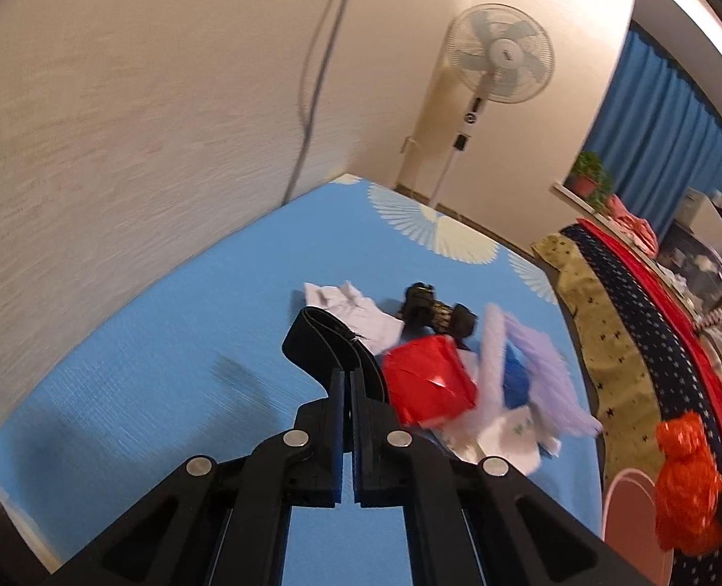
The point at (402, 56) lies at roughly 0.51 m from the camera.
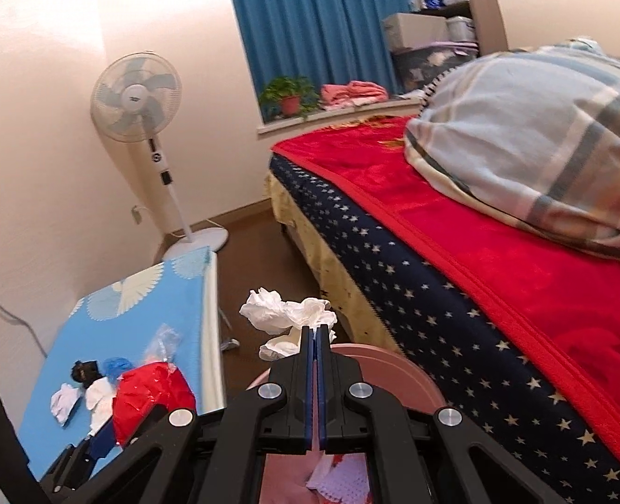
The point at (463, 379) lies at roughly 0.21 m from the camera.
